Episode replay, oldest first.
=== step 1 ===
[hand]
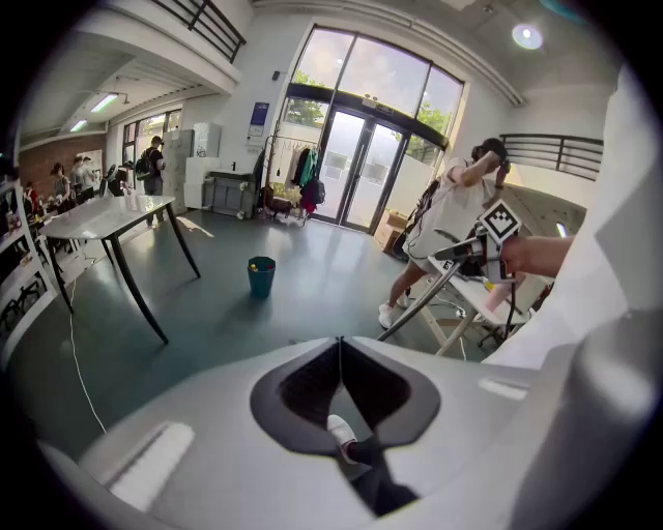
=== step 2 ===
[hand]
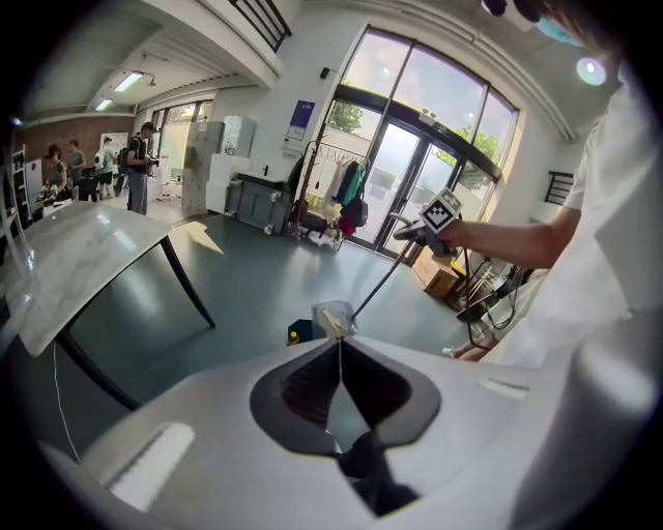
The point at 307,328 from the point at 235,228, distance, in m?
roughly 1.98 m
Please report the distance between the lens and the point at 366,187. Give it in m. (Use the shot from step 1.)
roughly 3.04 m
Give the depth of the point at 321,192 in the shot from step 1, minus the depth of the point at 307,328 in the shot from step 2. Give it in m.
1.84 m
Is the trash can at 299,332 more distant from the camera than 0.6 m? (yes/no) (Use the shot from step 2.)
yes
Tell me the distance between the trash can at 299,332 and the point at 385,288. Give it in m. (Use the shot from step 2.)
roughly 1.47 m
